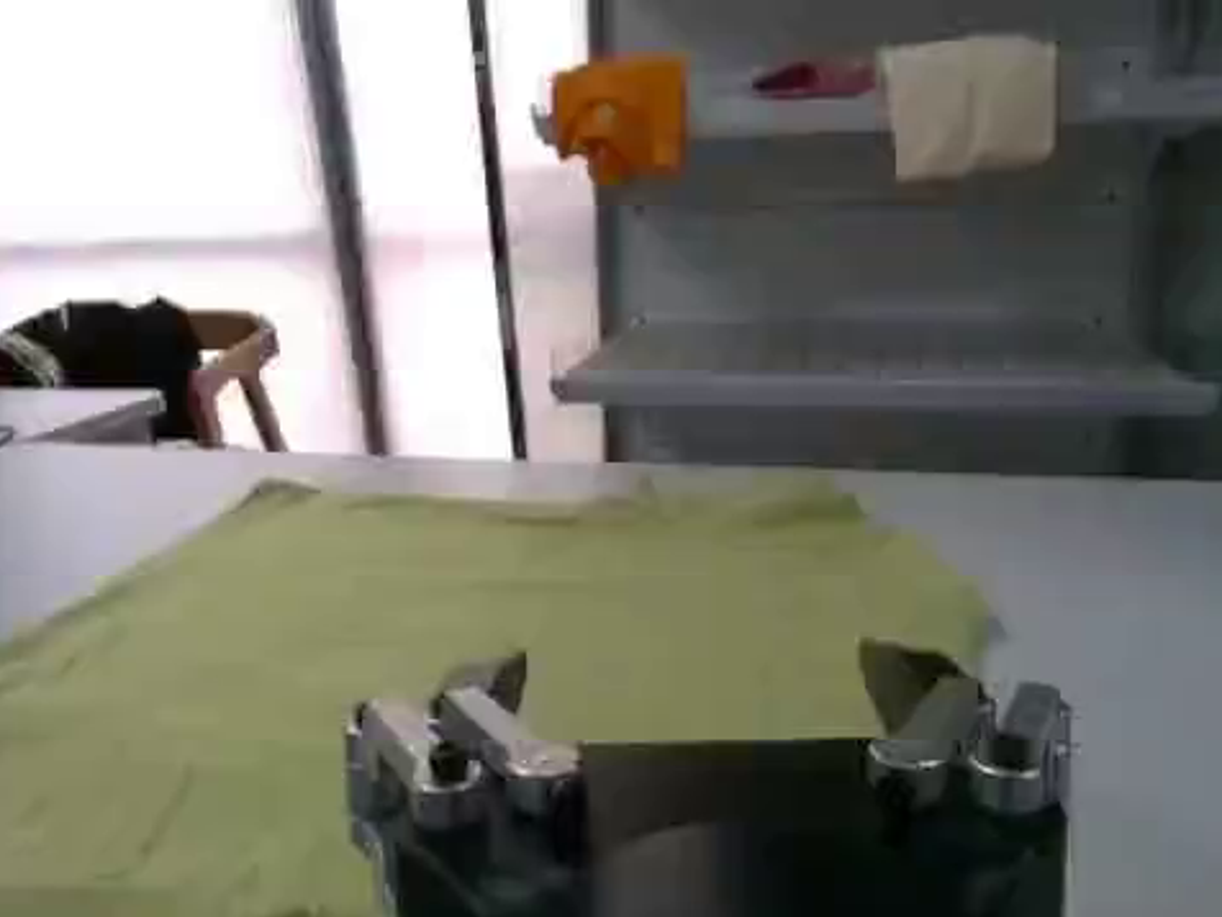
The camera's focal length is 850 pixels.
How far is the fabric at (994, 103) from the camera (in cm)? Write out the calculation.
Actual size ≈ 19.4 cm
Edges: (890, 117), (1055, 95)
Size in pixels = √((1055 - 890)² + (117 - 95)²) = 166 px
Distance = focal length × actual size / size in pixels = 850 × 19.4 / 166 = 99.3 cm
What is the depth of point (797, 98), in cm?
115.1
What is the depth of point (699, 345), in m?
1.40
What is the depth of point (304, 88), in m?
1.83
